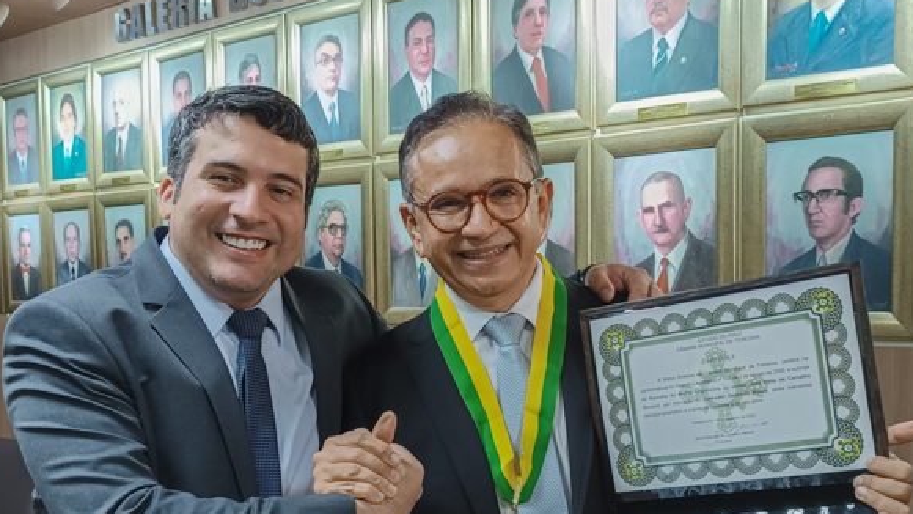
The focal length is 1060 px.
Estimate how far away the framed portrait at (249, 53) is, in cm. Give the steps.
Opposite edges: (261, 19), (260, 86)
Physical span: about 26.7 cm
Apparent span = sqrt((261 - 260)^2 + (86 - 19)^2) = 67 px
Depth = focal length * physical span / apparent span = 1060 * 26.7 / 67 = 422.4 cm
